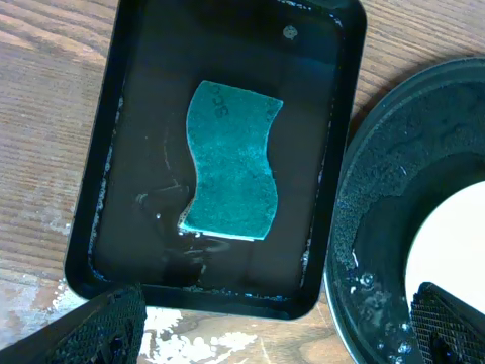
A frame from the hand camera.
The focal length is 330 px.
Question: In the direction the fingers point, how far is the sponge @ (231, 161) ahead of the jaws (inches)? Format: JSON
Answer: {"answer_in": 6.8}

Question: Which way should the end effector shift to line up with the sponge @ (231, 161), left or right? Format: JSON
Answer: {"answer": "left"}

